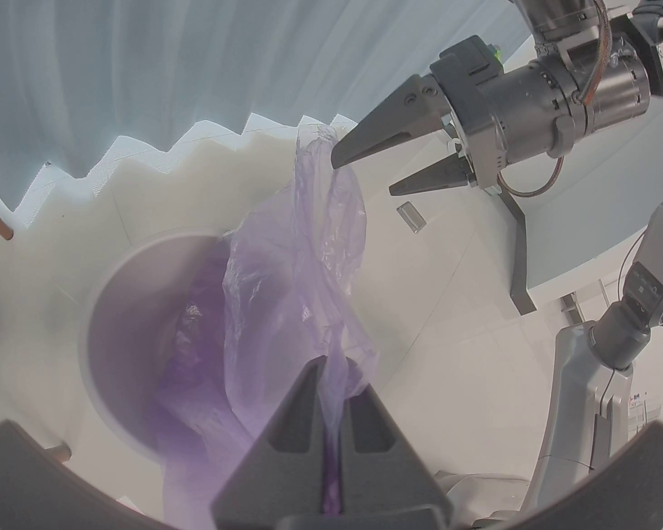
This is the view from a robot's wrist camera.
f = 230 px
From where the picture was taken, pixel 152,270 is about 0.22 m away.
A string stretched from pixel 246,169 to pixel 396,39 would measure 0.66 m.
Measured from the camera, the farther of pixel 413,339 and pixel 424,158 is pixel 424,158.
